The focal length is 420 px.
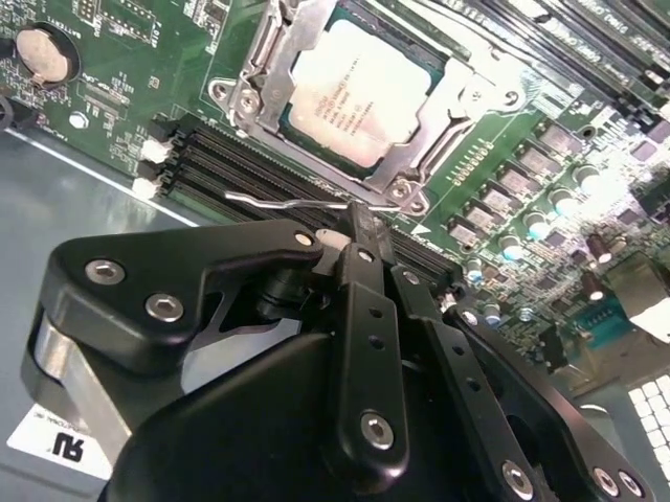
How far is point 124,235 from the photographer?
0.269ft

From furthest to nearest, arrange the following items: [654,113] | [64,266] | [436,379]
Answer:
[654,113] > [436,379] > [64,266]

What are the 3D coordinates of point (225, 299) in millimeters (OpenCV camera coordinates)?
(-25, 12, 98)

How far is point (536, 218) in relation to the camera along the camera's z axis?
0.173 meters

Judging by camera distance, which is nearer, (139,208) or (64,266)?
(64,266)

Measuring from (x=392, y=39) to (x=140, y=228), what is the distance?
13.2 centimetres

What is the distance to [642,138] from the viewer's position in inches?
5.95

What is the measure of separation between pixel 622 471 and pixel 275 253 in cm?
8.9

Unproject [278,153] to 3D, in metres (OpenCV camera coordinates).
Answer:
(-0.023, -0.041, 0.178)

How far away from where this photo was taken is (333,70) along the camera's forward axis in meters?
0.146

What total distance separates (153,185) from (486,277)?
0.160 metres

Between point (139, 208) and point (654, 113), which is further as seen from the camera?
point (139, 208)

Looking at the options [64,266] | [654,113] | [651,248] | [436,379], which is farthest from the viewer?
[651,248]

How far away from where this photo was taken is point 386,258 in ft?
0.438

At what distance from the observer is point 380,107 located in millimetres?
151

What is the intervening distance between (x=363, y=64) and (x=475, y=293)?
0.125 m

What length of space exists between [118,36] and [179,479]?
16.5 centimetres

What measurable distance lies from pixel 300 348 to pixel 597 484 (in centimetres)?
6.2

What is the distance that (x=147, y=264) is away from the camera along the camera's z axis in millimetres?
79

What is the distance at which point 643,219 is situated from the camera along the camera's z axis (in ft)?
0.558

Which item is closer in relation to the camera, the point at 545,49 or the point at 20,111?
the point at 545,49

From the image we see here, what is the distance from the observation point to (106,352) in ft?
0.227

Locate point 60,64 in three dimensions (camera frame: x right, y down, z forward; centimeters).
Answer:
(-10.8, -7.3, 16.2)
